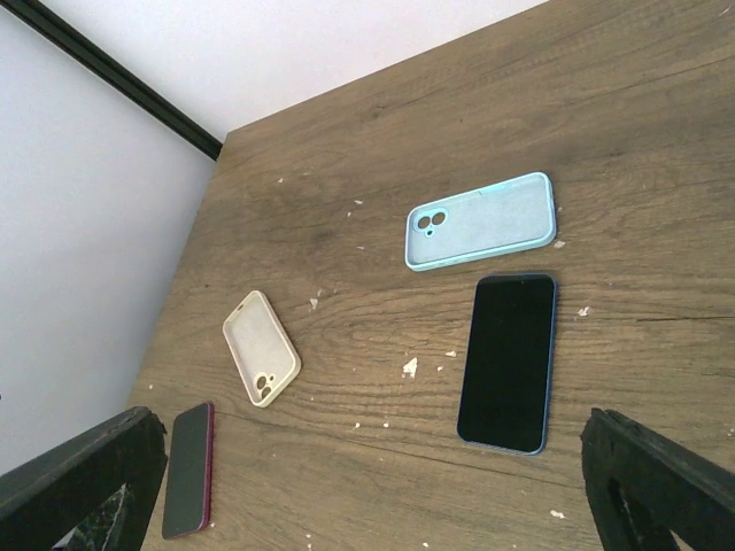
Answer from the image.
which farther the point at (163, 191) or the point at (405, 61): point at (163, 191)
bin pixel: bin not visible
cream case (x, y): (261, 347)
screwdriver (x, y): not visible
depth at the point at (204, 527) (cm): 49.3
